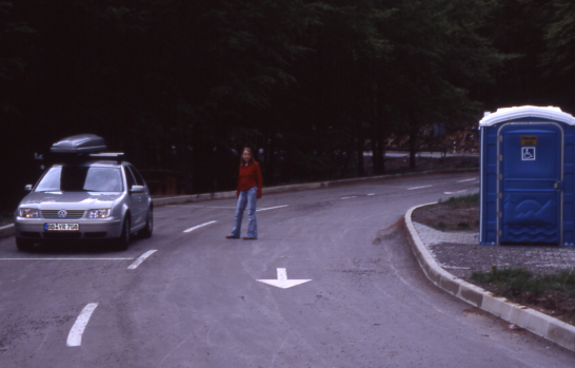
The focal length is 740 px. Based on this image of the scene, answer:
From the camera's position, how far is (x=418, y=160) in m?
55.1

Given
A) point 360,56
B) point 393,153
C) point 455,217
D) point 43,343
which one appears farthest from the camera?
point 393,153

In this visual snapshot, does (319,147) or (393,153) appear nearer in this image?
(319,147)

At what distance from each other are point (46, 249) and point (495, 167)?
26.6 ft

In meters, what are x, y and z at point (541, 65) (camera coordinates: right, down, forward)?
(21.65, -10.04, 62.87)

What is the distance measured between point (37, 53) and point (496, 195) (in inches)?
675

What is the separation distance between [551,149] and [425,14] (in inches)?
1075

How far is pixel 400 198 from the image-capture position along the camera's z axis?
25541 millimetres

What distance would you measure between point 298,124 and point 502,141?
26.2m

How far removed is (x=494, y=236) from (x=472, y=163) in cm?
3640

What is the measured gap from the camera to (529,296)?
26.7 ft

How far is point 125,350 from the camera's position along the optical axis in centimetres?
652

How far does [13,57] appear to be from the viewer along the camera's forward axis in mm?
21238

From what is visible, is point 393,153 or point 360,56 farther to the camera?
point 393,153

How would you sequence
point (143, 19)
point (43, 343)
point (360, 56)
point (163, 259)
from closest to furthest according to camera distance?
point (43, 343), point (163, 259), point (143, 19), point (360, 56)

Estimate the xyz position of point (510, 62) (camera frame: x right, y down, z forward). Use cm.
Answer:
(2117, -1151, 7025)

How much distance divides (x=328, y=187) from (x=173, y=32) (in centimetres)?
948

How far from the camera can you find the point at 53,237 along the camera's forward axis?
495 inches

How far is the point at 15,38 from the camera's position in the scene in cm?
2243

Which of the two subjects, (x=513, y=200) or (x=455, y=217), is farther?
(x=455, y=217)

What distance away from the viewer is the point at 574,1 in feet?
190

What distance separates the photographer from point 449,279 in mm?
9484

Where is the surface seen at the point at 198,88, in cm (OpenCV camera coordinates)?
(-355, -383, 2973)
